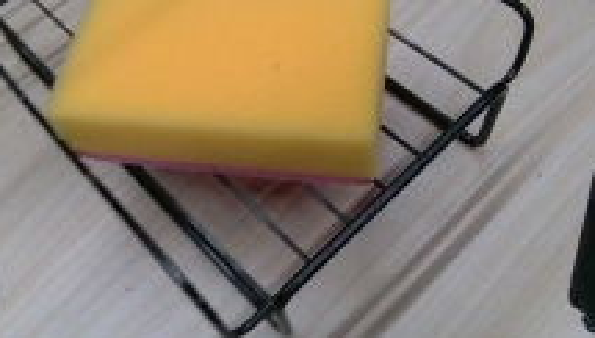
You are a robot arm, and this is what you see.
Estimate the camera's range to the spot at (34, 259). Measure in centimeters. 23.5 cm.
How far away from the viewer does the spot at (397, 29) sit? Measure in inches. 11.0 in.
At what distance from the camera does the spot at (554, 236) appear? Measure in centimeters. 22.7 cm.
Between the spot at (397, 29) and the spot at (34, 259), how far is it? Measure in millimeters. 187 mm.
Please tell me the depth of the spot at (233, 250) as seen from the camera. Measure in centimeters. 23.2 cm.
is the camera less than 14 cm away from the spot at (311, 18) No.
